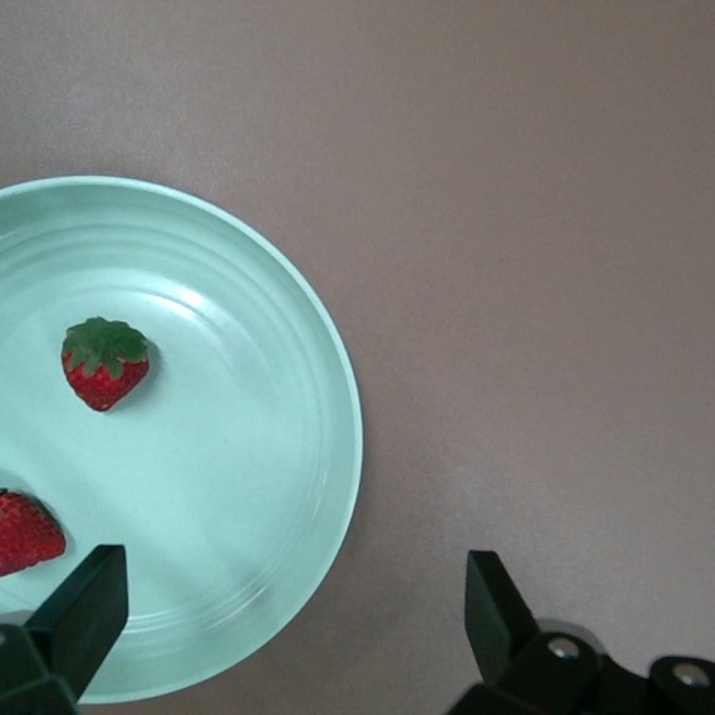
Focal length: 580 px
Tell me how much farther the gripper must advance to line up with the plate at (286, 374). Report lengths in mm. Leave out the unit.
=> 78
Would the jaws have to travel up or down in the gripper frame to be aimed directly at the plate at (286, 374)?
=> up
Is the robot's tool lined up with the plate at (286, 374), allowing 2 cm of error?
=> no
